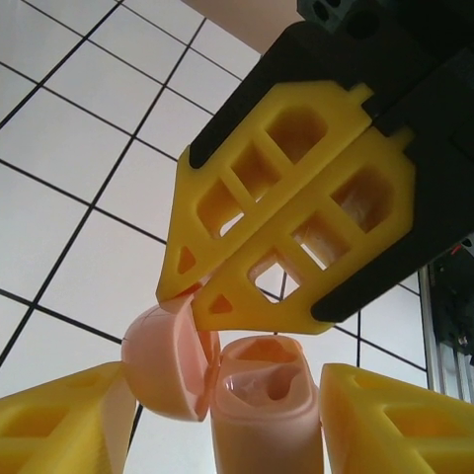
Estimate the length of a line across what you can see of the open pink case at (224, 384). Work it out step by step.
Actual size: about 3.9 cm
Edge pixels: (130, 386), (313, 384)
Size in pixels = sqrt((313 - 130)^2 + (386 - 384)^2) = 183 px
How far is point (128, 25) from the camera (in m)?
0.482
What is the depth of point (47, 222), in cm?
31.5
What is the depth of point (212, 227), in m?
0.093
